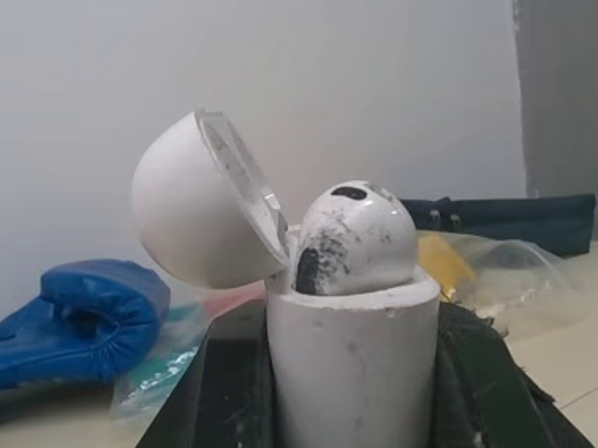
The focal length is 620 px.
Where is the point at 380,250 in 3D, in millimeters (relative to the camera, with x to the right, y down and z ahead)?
(9, 3, 72)

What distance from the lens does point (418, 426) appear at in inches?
2.90

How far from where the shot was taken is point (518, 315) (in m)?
0.515

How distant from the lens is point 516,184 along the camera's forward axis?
36.46 inches

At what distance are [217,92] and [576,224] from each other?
43.5 cm

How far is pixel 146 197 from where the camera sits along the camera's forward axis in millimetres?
72

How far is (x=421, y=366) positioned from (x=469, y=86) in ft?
2.772

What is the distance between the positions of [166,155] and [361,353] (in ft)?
0.103

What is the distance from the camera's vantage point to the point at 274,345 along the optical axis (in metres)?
0.074

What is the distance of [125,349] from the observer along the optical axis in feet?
1.487

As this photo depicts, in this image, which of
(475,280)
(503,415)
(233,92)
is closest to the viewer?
(503,415)

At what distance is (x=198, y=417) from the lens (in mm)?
63

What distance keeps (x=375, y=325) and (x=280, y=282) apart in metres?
0.013

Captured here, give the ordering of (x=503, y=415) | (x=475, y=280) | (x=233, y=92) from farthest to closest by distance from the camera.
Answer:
(x=233, y=92), (x=475, y=280), (x=503, y=415)

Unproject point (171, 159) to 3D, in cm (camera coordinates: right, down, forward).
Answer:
(-1.4, -0.7, 7.1)

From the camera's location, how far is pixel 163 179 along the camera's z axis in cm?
7.1

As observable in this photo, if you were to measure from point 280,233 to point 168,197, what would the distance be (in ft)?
0.047

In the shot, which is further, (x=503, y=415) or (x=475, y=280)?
(x=475, y=280)

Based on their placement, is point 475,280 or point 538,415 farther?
point 475,280

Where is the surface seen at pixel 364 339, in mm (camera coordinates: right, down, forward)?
(7, 13, 68)

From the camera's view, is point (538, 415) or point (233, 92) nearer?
point (538, 415)

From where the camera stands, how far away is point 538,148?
0.909 meters

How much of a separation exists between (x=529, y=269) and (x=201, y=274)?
487 mm
